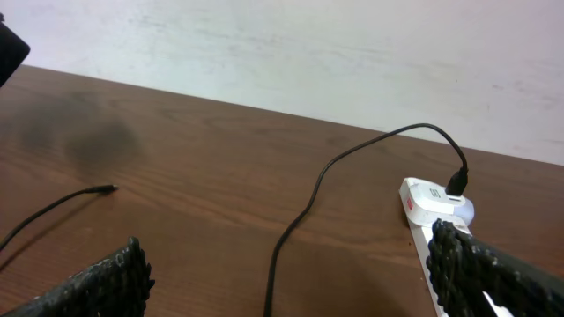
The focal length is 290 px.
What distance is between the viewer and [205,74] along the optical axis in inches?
24.04

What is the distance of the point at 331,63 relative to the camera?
21.58 inches

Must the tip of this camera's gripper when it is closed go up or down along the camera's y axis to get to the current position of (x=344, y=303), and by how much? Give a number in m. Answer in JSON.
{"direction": "down", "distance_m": 0.101}

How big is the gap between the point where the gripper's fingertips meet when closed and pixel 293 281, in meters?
0.202

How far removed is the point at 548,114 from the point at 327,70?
41.0 cm

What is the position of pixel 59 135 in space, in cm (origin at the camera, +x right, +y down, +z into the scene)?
(-35.0, -3.5, 45.1)

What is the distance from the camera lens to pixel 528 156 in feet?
1.844

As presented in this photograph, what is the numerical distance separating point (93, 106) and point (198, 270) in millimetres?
447

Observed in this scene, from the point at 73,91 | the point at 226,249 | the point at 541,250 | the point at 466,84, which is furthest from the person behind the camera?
the point at 73,91

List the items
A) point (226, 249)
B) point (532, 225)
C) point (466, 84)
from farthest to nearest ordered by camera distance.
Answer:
point (466, 84) → point (532, 225) → point (226, 249)

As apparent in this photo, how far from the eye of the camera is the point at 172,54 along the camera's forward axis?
603 mm

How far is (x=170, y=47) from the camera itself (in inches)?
23.47

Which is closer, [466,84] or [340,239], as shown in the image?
[340,239]

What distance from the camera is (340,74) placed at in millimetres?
554

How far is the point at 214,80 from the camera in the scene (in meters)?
0.614

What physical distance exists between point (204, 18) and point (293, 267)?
1.614 ft

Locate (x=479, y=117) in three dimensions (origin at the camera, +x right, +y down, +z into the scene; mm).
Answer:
(384, -76, 542)

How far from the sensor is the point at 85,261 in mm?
269

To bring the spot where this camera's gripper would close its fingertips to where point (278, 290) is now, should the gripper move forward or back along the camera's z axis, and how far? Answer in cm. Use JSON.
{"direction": "forward", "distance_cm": 17.3}

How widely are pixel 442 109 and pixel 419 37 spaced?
0.148 m

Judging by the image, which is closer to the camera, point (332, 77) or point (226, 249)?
point (226, 249)

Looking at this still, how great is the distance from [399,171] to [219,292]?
34.8cm

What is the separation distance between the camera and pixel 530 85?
500 mm

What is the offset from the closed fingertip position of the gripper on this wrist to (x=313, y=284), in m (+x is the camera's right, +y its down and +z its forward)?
(0.033, 0.089, 0.181)

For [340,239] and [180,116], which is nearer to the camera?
[340,239]

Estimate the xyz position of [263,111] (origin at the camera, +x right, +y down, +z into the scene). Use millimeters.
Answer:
(-33, -99, 618)

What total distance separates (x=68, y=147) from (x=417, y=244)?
501 mm
